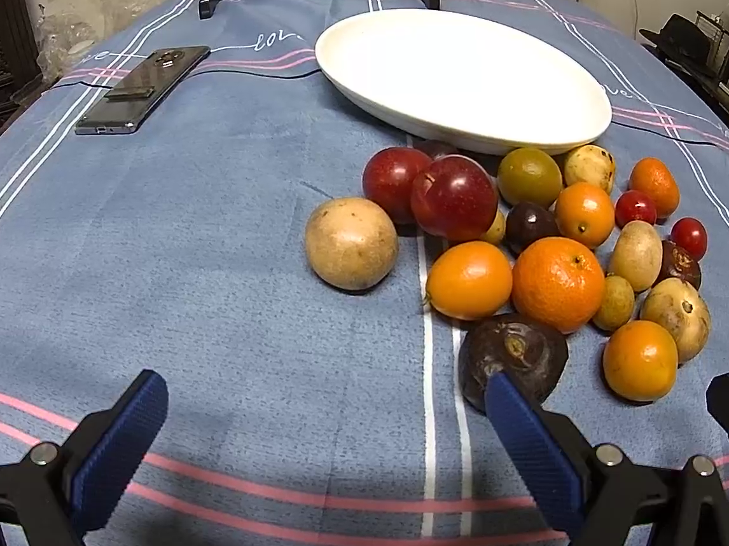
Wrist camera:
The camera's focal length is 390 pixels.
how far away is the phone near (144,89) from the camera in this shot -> 30.4 centimeters
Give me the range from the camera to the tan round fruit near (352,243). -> 16.6 centimeters
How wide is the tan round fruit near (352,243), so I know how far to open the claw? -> 4.2 centimeters
